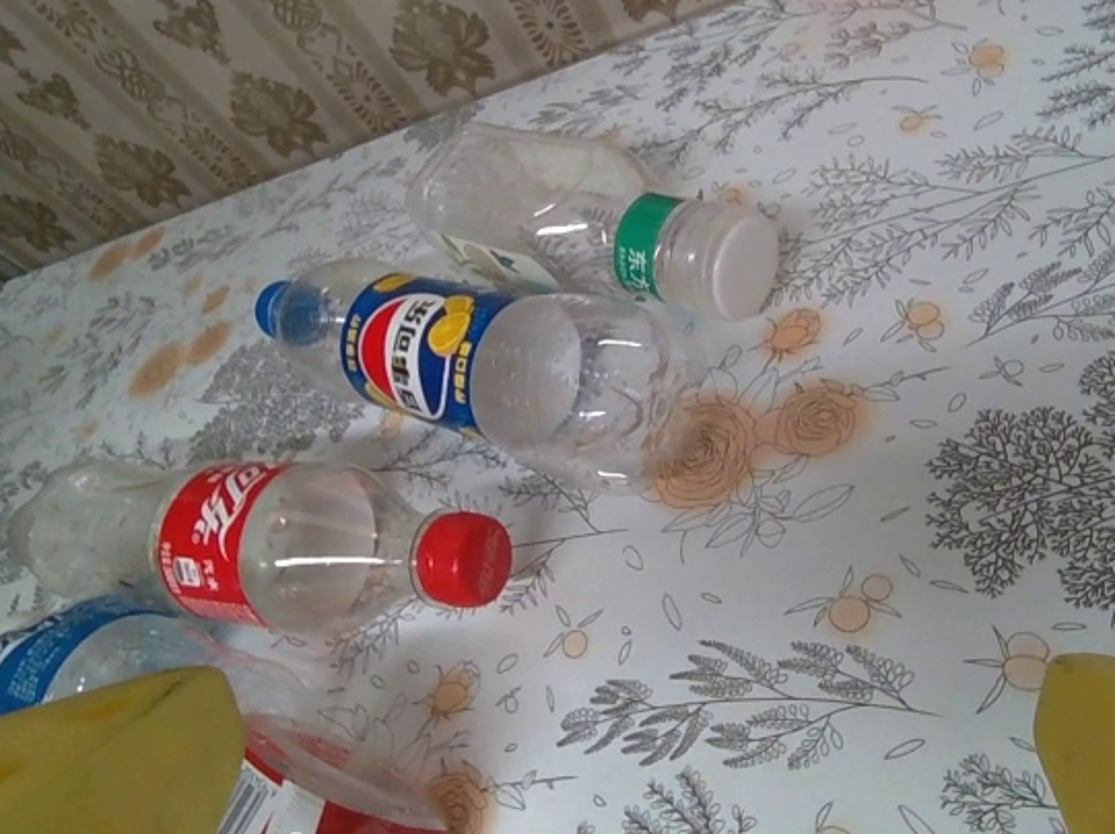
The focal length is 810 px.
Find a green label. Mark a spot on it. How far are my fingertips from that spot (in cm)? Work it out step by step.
Where the fingertips would meet: at (638, 699), depth ≈ 9.3 cm
Green label: at (637, 229), depth ≈ 28.8 cm
Forward = object depth - fingertip depth = 28.8 - 9.3 = 19.5 cm
Right of the fingertips ≈ 0.2 cm
Down from the fingertips ≈ -9.4 cm
Distance = sqrt(forward^2 + right^2 + down^2) = sqrt(19.5^2 + 0.2^2 + (-9.4)^2) = 21.6 cm
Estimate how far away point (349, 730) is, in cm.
28.3
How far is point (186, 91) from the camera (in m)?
0.54
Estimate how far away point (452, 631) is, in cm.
28.8
